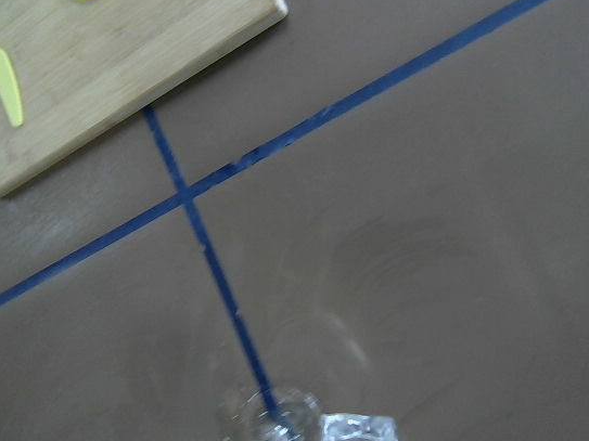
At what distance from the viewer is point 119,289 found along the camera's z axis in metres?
0.43

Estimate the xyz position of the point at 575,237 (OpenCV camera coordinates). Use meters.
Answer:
(0.174, 0.011, 0.304)

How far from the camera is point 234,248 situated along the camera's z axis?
0.39 m

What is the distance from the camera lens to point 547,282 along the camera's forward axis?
1.018ft

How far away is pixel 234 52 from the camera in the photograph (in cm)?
39.0

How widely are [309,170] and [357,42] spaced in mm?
97

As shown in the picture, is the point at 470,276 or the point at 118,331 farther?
the point at 118,331

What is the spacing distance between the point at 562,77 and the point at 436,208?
112 mm

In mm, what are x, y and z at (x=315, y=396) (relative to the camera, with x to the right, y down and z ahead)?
(15, 129, 369)

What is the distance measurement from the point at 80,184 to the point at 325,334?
0.833 feet

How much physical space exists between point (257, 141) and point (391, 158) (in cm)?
10.4

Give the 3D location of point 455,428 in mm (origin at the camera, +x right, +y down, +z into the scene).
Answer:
(107, 139, 332)

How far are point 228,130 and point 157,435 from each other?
257mm

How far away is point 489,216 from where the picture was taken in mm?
322

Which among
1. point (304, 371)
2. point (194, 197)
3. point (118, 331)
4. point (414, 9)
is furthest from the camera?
point (118, 331)

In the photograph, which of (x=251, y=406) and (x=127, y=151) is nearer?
(x=251, y=406)

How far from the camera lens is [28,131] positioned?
0.45 metres

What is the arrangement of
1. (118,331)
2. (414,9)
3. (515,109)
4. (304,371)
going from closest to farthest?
(515,109) < (414,9) < (304,371) < (118,331)

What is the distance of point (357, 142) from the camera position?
0.35m

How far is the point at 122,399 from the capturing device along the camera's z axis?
0.43 meters

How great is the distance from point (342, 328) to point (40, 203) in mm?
302

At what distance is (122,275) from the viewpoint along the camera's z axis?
0.43 meters
